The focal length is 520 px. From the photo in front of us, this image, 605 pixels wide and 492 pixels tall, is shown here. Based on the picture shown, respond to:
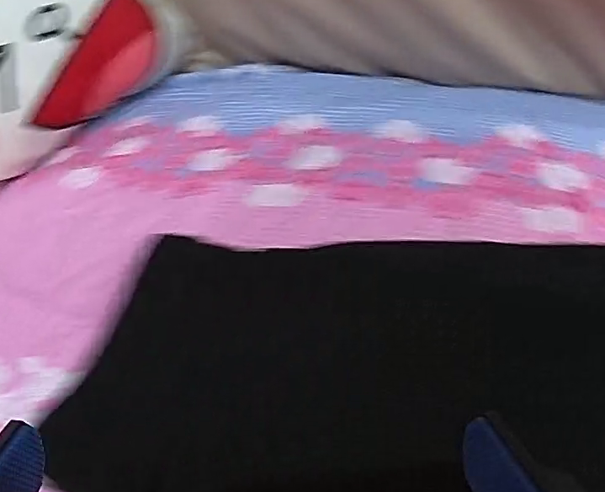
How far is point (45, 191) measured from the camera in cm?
43.5

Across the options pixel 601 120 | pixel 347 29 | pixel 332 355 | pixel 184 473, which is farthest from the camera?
pixel 347 29

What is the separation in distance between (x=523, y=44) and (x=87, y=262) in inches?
15.54

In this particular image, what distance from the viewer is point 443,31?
1.365 ft

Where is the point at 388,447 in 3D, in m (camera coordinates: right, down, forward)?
(0.036, 0.081, 0.196)

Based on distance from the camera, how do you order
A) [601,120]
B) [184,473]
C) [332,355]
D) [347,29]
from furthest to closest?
[347,29] → [601,120] → [332,355] → [184,473]

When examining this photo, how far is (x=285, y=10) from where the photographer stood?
46.4 cm

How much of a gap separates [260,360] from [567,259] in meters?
0.164

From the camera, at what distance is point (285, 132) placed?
0.440 meters

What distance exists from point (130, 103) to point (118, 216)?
0.230 m

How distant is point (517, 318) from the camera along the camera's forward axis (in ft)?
0.749

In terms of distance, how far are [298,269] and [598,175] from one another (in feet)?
0.774

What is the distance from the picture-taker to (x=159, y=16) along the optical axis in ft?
1.671

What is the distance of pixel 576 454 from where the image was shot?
17.8 centimetres

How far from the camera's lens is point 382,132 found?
41.5cm

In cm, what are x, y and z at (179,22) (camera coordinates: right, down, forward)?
(-13.4, -25.3, 53.0)

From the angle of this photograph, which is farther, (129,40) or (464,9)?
(129,40)

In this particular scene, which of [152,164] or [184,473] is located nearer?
[184,473]

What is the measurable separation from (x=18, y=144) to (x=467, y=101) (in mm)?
431

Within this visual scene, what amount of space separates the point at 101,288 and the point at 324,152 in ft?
0.655

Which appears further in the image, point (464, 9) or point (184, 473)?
point (464, 9)

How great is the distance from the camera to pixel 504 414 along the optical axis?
198 mm

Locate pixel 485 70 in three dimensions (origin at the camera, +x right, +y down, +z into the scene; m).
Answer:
(0.171, -0.161, 0.433)
